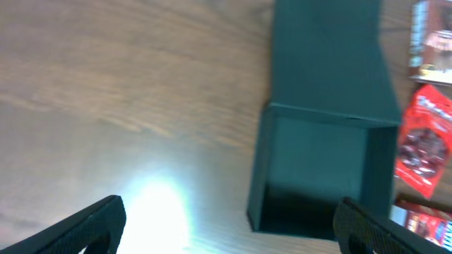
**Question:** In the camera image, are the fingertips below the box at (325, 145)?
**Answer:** Yes.

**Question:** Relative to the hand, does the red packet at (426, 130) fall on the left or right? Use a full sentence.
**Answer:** Relative to the end effector, the red packet at (426, 130) falls on the right.

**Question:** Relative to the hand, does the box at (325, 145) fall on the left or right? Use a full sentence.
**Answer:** Relative to the end effector, the box at (325, 145) falls on the right.

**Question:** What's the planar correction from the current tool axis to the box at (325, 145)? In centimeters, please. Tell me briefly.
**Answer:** It's 17.5 cm to the right and 13.5 cm down.

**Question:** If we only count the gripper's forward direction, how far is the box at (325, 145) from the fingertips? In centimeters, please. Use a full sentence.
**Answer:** The box at (325, 145) lies ahead of the gripper tips, along the gripper axis, by 28.0 cm.

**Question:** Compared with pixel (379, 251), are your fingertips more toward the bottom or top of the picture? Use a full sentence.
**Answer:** The fingertips are closer to the top edge than pixel (379, 251).

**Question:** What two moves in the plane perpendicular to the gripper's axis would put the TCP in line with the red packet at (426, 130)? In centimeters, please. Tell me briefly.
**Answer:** Shift 33.6 cm to the right and 10.2 cm down.

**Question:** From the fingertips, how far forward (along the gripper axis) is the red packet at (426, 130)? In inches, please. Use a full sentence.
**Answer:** For the fingertips to be even with the red packet at (426, 130), the arm must advance 10.7 in.

